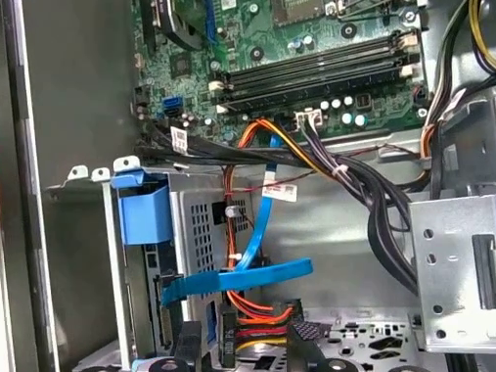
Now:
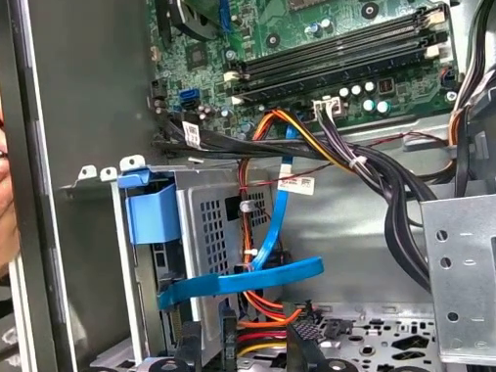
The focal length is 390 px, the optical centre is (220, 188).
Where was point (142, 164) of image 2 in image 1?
[136, 165]
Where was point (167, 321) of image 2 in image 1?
[157, 323]
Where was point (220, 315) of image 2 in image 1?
[208, 317]
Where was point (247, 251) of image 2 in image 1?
[231, 255]
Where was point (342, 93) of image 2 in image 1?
[323, 106]
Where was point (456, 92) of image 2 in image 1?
[426, 109]
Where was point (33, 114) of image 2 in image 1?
[23, 112]
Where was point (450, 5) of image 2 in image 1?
[421, 30]
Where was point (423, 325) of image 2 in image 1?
[395, 327]
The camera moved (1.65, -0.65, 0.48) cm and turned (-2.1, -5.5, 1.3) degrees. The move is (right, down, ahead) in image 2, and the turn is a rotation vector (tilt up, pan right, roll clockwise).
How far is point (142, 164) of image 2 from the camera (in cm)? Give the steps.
In image 1: (136, 165)
Lens distortion: small
With the camera's turn undone = (136, 165) rotated by (2.1, 5.5, -1.3) degrees = (174, 153)
Parallax in x = 174 - 142 = 32 px
Pixels from centre = 174 - 220 = -46 px
Depth = (focal length * move right - pixels from centre * move ahead) / parallax = (390 * 1.65 - (-46) * 0.48) / 32 = (643.5 - (-22.08)) / 32 = 665.58 / 32 = 20.8 cm
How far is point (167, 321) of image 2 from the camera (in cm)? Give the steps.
In image 1: (157, 323)
Lens distortion: small
With the camera's turn undone = (157, 323) rotated by (2.1, 5.5, -1.3) degrees = (198, 307)
Parallax in x = 198 - 167 = 31 px
Pixels from centre = 198 - 220 = -22 px
Depth = (focal length * move right - pixels from centre * move ahead) / parallax = (390 * 1.65 - (-22) * 0.48) / 31 = (643.5 - (-10.56)) / 31 = 654.06 / 31 = 21.1 cm
